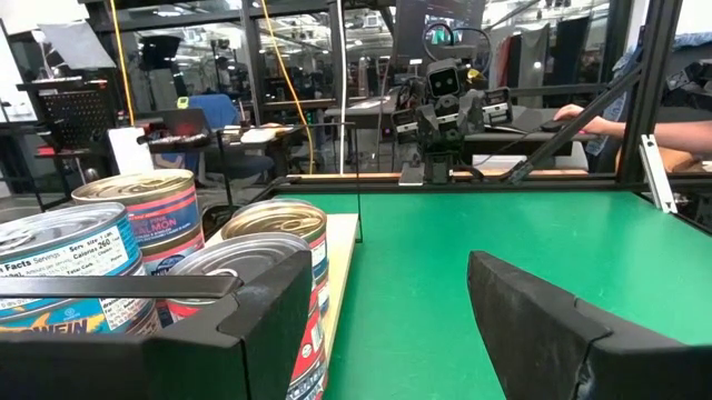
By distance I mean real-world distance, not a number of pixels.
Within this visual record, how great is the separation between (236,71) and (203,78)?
0.36 metres

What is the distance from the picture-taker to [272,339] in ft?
0.23

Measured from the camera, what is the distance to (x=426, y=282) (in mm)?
417

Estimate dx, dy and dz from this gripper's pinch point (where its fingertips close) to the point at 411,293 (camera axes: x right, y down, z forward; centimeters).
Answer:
(4.7, 8.2, 28.9)

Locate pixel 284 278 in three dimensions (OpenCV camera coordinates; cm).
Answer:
(-1.7, 1.7, 8.3)

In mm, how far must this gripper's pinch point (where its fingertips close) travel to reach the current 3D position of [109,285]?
103

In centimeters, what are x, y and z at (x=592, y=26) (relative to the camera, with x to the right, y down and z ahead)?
(202.8, -153.8, 309.8)

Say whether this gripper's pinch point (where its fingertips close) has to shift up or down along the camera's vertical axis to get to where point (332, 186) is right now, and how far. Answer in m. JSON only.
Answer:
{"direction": "up", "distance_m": 0.058}

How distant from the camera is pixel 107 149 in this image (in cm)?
196.0

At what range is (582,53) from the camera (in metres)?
3.13

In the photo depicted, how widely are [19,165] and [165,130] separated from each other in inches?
78.31

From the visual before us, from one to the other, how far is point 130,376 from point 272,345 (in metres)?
0.04

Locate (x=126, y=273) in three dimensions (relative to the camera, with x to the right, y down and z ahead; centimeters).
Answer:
(-14.2, 4.3, 21.7)

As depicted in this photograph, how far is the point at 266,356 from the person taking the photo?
6.8 centimetres

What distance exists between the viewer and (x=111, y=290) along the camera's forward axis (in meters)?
0.13

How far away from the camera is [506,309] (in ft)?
0.27

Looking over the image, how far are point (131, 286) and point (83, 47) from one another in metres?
3.77

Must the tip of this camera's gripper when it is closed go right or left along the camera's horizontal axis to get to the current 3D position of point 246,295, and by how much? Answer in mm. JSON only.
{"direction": "left", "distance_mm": 33}

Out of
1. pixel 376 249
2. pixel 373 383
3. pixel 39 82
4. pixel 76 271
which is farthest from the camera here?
pixel 39 82

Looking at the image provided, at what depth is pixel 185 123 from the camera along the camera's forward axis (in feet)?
7.08

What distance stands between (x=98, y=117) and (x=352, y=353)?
7.147 ft

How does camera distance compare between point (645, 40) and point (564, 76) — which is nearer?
point (645, 40)

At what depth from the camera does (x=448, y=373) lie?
0.962ft

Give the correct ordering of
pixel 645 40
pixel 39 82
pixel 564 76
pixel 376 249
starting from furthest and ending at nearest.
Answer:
pixel 564 76 > pixel 39 82 > pixel 645 40 > pixel 376 249

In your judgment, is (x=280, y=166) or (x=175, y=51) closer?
(x=280, y=166)

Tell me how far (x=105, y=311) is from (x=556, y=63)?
12.925 feet

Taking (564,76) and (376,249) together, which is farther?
(564,76)
